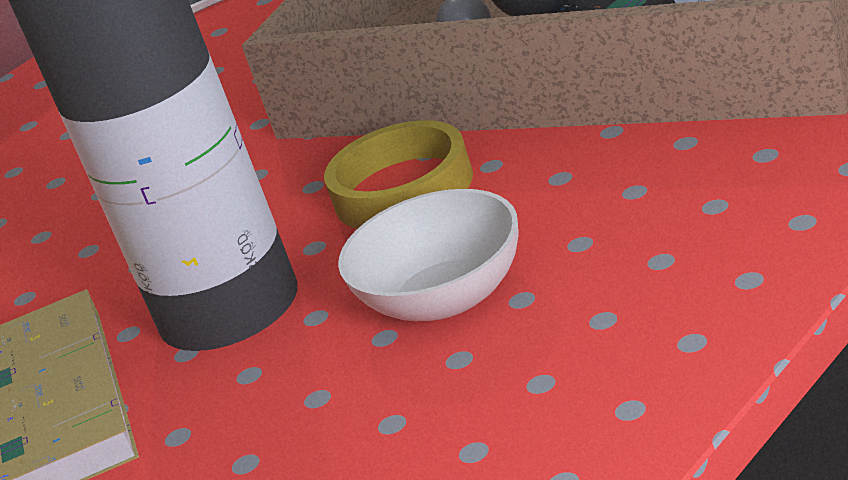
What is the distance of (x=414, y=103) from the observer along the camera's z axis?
3.483ft

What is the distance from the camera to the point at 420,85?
3.448 ft

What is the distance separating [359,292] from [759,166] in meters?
0.247

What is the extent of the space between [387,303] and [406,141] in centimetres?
21.2

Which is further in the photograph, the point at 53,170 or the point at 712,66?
the point at 53,170

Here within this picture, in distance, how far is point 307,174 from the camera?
106.9cm

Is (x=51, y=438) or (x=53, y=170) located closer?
(x=51, y=438)

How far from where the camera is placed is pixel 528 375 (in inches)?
32.10

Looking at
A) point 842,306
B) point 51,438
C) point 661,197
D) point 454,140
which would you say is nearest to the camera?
point 842,306

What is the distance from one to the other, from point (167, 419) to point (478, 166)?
267 millimetres

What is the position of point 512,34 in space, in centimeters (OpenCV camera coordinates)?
(5.5, -12.9, 100.0)

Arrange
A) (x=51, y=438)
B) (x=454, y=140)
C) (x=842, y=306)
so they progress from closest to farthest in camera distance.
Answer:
(x=842, y=306)
(x=51, y=438)
(x=454, y=140)

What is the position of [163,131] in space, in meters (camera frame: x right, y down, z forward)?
(-0.139, -0.058, 0.849)

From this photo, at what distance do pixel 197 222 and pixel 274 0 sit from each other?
0.514 metres

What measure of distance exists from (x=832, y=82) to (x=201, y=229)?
1.232ft

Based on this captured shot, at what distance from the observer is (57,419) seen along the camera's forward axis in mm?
867

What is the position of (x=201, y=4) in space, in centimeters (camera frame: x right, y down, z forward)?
(-19.2, -20.4, 137.9)

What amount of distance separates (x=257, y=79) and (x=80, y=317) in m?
0.235

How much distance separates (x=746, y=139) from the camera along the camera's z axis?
3.115 feet

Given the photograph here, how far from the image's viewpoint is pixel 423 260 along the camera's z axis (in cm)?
92.3

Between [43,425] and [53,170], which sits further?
[53,170]

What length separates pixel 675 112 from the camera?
0.987 m

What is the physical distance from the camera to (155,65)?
0.834 m
